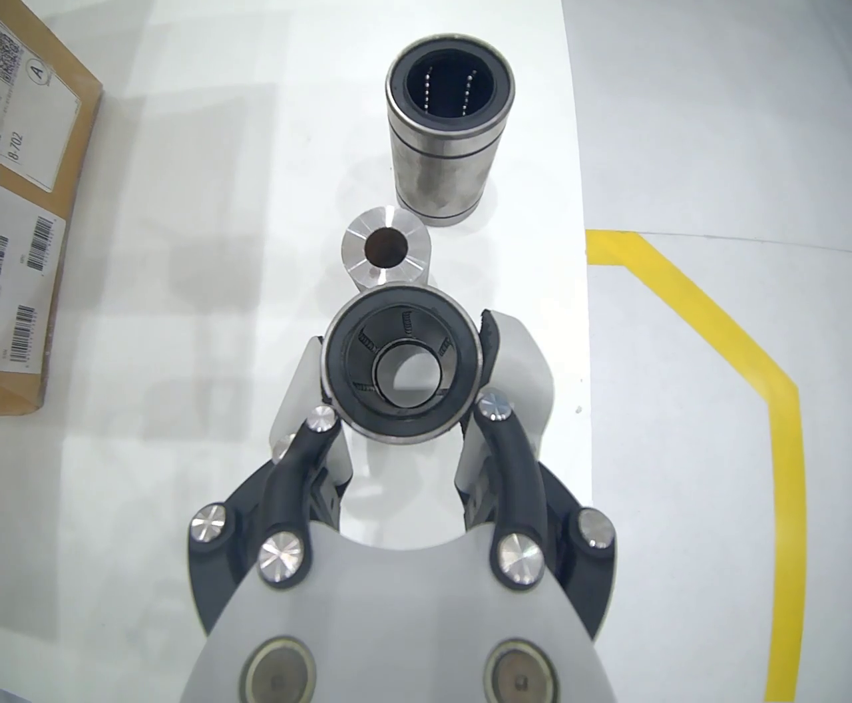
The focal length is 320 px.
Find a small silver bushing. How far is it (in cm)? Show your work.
Pixel: (386, 248)
Edge pixels: (341, 251), (430, 242)
Size in the image = √((430 − 341)² + (251 − 242)²) = 89 px
Physical size ≈ 3.7 cm
Distance from the camera = focal length × physical size / size in the image = 320 × 3.7 / 89 = 13.3 cm
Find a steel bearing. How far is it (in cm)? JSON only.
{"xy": [401, 363], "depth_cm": 15.2}
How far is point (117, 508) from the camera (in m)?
0.170
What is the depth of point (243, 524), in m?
0.074
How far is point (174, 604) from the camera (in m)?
0.161
